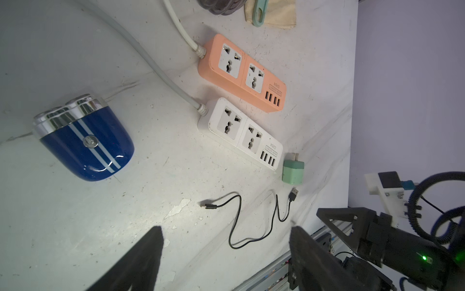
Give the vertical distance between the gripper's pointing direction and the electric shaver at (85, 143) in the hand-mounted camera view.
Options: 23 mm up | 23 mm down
23 mm up
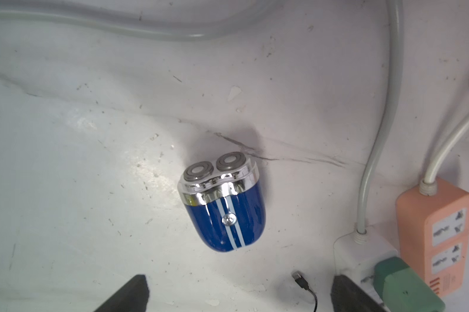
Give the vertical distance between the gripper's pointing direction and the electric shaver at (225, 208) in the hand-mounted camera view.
10 mm up
